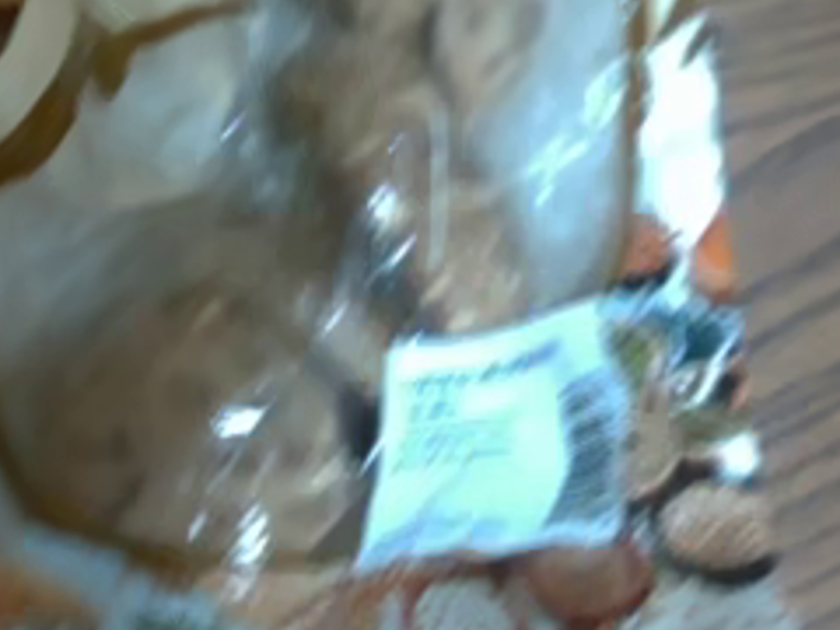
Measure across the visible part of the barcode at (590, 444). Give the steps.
True span ≈ 2.2 cm
Opposite edges: (583, 520), (598, 377)
Apparent span = √((598 - 583)² + (520 - 377)²) = 144 px
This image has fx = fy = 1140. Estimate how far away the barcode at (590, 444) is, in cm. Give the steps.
Distance = focal length · true span / apparent span = 1140 · 2.2 / 144 = 17.4 cm
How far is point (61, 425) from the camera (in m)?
0.145
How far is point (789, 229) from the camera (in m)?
0.203
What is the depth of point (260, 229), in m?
0.151
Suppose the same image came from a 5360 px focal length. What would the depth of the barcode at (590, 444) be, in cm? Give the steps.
Distance = focal length · true span / apparent span = 5360 · 2.2 / 144 = 81.9 cm
